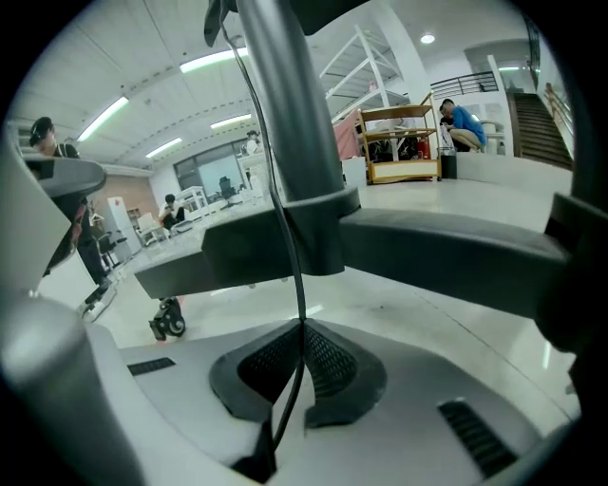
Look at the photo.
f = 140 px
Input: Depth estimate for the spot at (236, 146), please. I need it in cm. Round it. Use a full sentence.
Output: From the lens, the spot at (236, 146) is about 408 centimetres away.
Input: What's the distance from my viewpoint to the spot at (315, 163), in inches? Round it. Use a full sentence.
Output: From the lens, the spot at (315, 163) is about 4 inches away.
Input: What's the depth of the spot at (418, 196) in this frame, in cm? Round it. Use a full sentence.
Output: The spot at (418, 196) sits 58 centimetres from the camera.
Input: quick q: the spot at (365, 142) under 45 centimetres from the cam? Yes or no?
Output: no
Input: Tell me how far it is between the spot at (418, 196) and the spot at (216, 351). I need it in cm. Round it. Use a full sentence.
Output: The distance separating the spot at (418, 196) and the spot at (216, 351) is roughly 88 centimetres.
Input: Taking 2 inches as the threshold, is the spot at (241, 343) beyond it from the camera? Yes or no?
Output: yes
